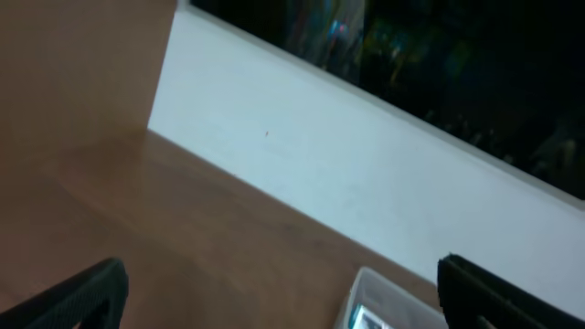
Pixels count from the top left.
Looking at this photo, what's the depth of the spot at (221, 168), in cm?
89.1 cm.
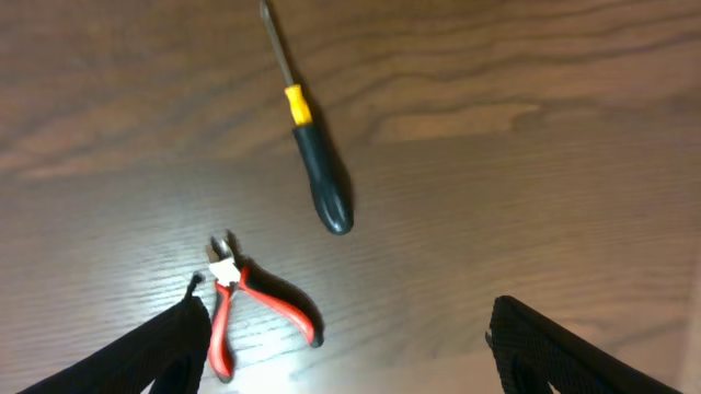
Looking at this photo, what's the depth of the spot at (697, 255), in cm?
29.6 cm.
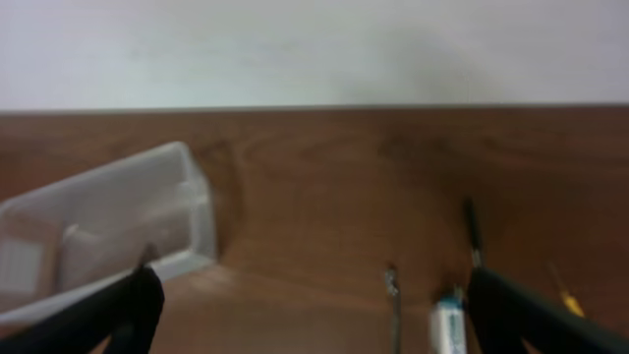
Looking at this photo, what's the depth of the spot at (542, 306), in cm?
6.7 cm.
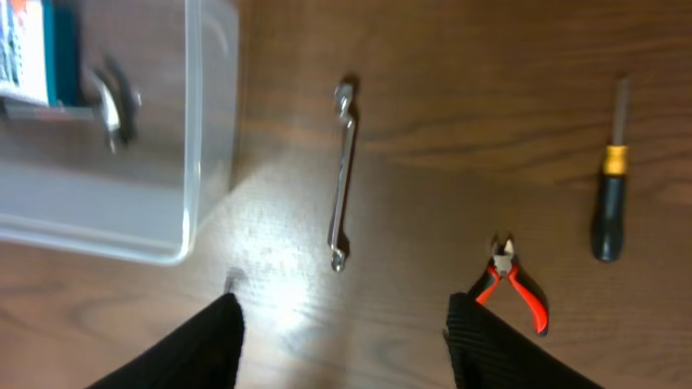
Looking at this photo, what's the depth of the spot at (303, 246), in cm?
33.0 cm.
